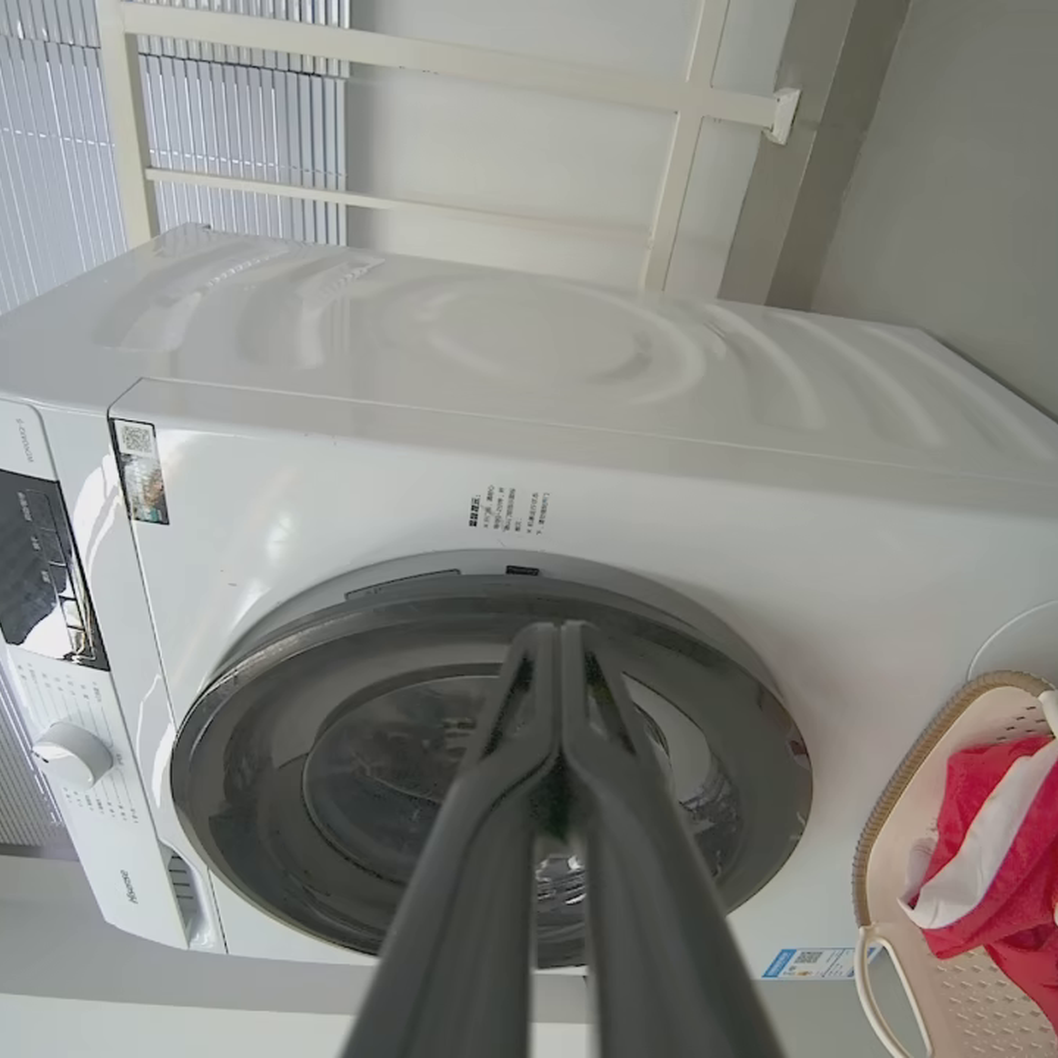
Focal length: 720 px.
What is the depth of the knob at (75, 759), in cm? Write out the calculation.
True span ≈ 5.4 cm
Edge pixels: (46, 730), (96, 780)
Span in pixels = √((96 − 46)² + (780 − 730)²) = 71 px
Distance from the camera = focal length × true span / span in pixels = 720 × 5.4 / 71 = 54.8 cm
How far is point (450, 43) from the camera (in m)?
1.081
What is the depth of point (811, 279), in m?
1.127
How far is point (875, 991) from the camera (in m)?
0.570
